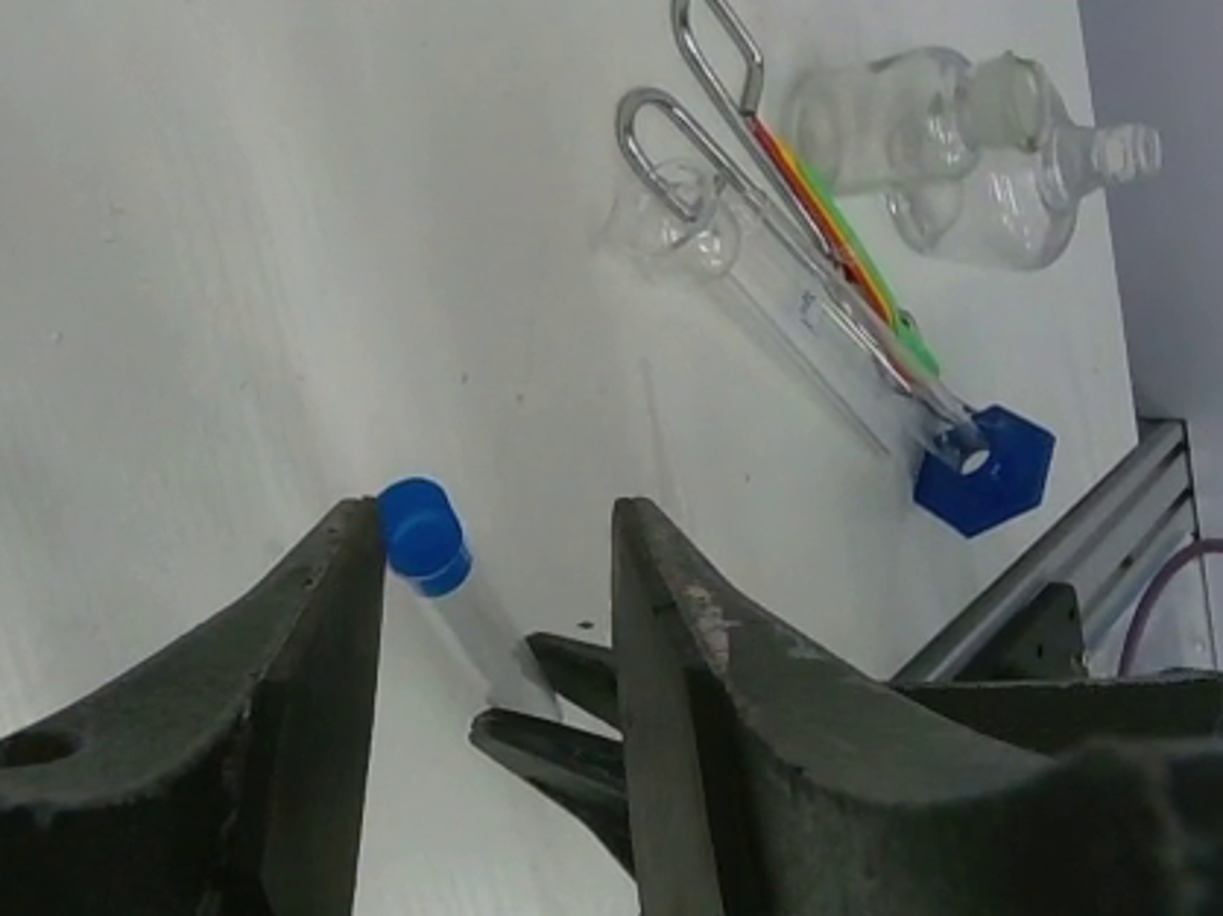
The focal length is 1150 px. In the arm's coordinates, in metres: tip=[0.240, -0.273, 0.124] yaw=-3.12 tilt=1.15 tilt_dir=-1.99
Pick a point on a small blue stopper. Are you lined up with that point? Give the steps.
Small blue stopper: pixel (422, 531)
Where the gripper would land if lowered vertically: (111, 511)
Error right in the image ~ 0.006 m
Error up in the image ~ -0.002 m
Image right, in the arm's axes = (cos(yaw), sin(yaw)) = (cos(-3.12), sin(-3.12)) = (-1.000, -0.022)
Image up, in the arm's axes = (-sin(yaw), cos(yaw)) = (0.022, -1.000)
Move = error right * image right + error up * image up = 0.006 * (-1.000, -0.022) + (-0.002) * (0.022, -1.000) = (-0.006, 0.002) m
Goal = tip + move = (0.240, -0.273) + (-0.006, 0.002) = (0.234, -0.271) m
Length of the move = sqrt((-0.006)**2 + 0.002**2) = 0.006 m
Lined up (within 0.02 m)? 0.006 < 0.02, so yes
